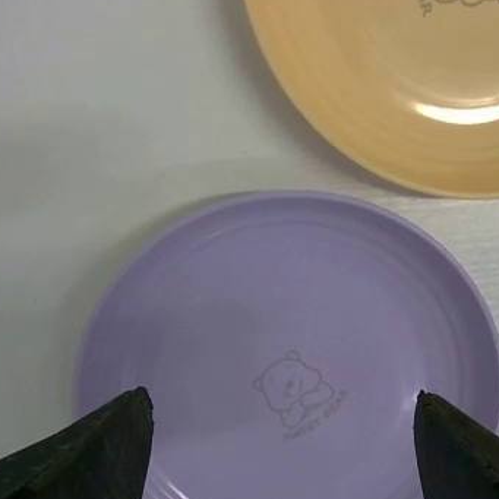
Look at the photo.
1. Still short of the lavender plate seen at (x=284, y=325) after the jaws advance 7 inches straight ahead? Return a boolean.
false
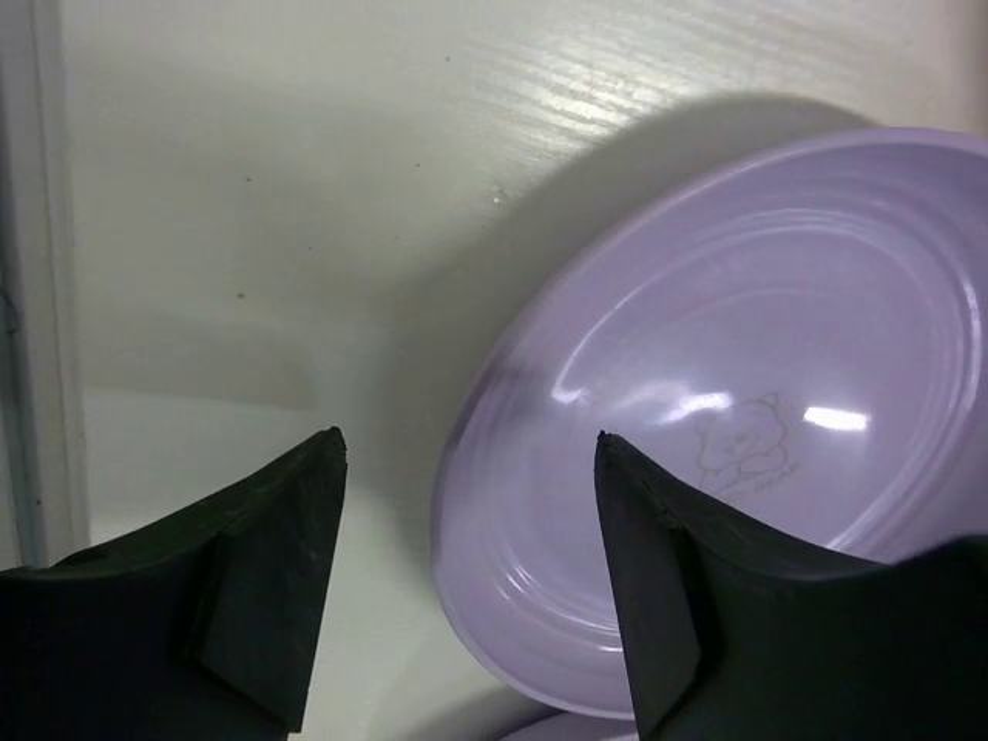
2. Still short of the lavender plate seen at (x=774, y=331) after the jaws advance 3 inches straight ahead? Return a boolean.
false
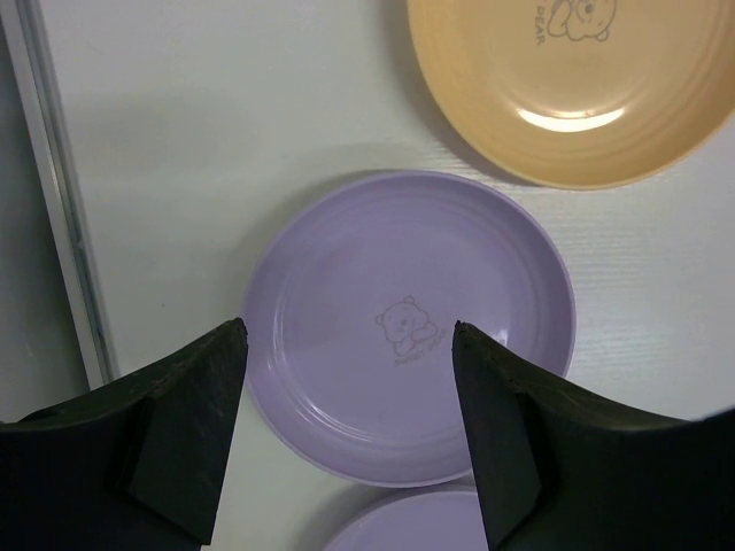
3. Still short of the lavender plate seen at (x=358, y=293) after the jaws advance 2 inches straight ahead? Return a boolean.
true
